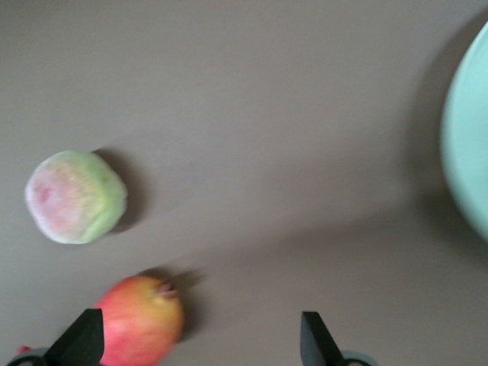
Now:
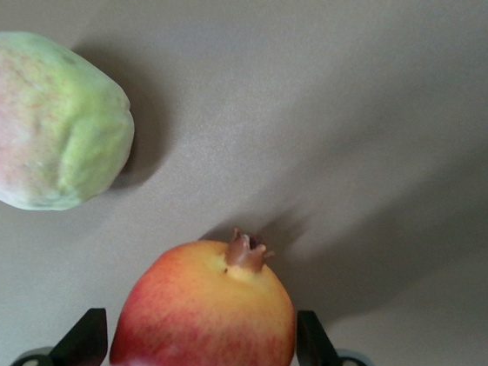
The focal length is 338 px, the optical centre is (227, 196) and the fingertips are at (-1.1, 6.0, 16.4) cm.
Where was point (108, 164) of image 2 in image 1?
[108, 229]
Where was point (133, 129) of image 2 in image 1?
[125, 210]
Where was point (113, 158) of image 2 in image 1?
[111, 226]
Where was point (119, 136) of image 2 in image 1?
[117, 217]
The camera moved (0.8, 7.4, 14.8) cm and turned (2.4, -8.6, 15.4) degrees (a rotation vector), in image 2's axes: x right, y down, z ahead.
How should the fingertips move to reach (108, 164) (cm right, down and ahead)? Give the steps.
Same point in image 1: (108, 229)
Lens distortion: small
With the camera's turn undone = (108, 229) rotated by (-2.4, 8.6, -15.4) degrees = (176, 265)
Parallax in y = 265 - 164 = 101 px
Pixels from centre = 265 - 196 = 69 px
Depth = (focal length · move down - pixels from centre · move ahead) / parallax = (338 · 7.4 - 69 · 14.8) / 101 = (2501.2 - 1021.2) / 101 = 1480 / 101 = 14.7 cm
Right of the camera = (x - centre x) · depth / focal length = (108 - 227) · 14.7 / 338 = -5.2 cm
Down from the camera = (y - centre y) · depth / focal length = (164 - 196) · 14.7 / 338 = -1.4 cm
From the fingertips = (right, down, depth) - fingertips = (-5.2, -1.4, 14.7) - (-1.1, 6.0, 16.4) = (-4.1, -7.4, -1.7) cm
Between the fingers? no
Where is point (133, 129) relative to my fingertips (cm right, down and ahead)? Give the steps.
Same point in image 1: (125, 210)
Lens distortion: small
With the camera's turn undone = (125, 210) rotated by (-2.4, 8.6, -15.4) degrees = (186, 243)
Parallax in y = 243 - 129 = 114 px
Pixels from centre = 243 - 196 = 47 px
Depth = (focal length · move down - pixels from centre · move ahead) / parallax = (338 · 7.4 - 47 · 14.8) / 114 = (2501.2 - 695.6) / 114 = 1805.6 / 114 = 15.8 cm
Right of the camera = (x - centre x) · depth / focal length = (133 - 227) · 15.8 / 338 = -4.4 cm
Down from the camera = (y - centre y) · depth / focal length = (129 - 196) · 15.8 / 338 = -3.1 cm
From the fingertips = (right, down, depth) - fingertips = (-4.4, -3.1, 15.8) - (-1.1, 6.0, 16.4) = (-3.3, -9.1, -0.6) cm
Between the fingers? no
